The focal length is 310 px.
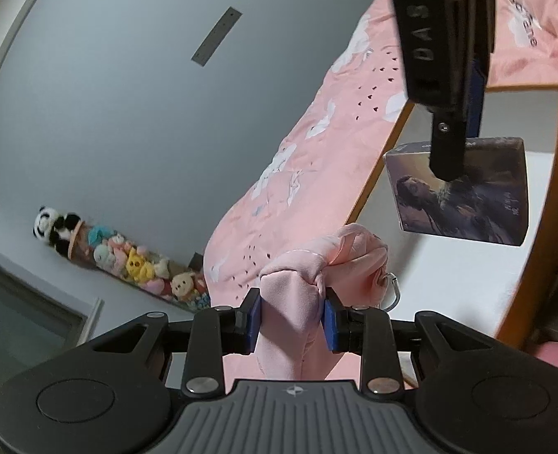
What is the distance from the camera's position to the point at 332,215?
46.9 cm

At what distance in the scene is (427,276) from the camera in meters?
0.336

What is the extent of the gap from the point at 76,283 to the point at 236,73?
155.4cm

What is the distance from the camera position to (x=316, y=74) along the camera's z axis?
1.740 meters

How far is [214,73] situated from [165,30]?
43.1 centimetres

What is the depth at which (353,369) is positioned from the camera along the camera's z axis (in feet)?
1.124

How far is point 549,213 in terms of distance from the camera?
15.4cm

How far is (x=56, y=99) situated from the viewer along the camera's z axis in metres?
1.406

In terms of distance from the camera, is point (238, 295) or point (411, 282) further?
point (238, 295)

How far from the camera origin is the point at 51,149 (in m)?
1.500

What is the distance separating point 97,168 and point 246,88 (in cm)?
103.3

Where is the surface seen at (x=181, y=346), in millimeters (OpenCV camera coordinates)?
(-33, 40, 94)

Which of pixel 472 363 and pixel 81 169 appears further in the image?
pixel 81 169

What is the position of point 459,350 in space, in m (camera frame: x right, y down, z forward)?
(0.052, 0.036, 0.073)

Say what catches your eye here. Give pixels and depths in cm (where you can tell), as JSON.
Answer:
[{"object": "metal ring", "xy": [392, 295]}, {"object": "bunched pink cloth pouch", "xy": [293, 295], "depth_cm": 13.2}]

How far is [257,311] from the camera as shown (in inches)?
4.91

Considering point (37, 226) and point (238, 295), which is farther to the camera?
point (37, 226)

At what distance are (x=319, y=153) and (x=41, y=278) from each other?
1.627 meters
